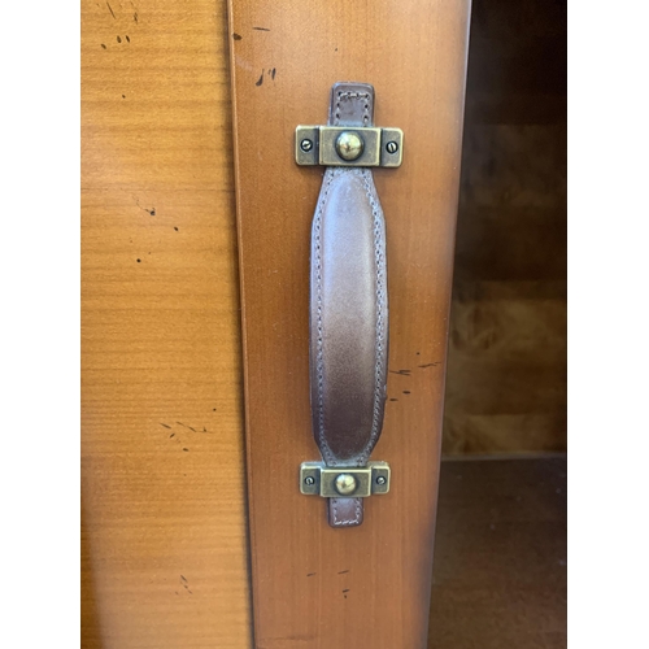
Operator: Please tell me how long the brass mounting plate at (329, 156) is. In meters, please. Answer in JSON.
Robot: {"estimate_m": 0.054}
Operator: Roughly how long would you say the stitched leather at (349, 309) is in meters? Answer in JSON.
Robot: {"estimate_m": 0.216}
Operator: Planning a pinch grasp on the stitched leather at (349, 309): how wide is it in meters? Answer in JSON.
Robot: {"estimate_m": 0.036}
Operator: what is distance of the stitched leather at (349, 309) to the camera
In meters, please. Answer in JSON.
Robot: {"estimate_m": 0.412}
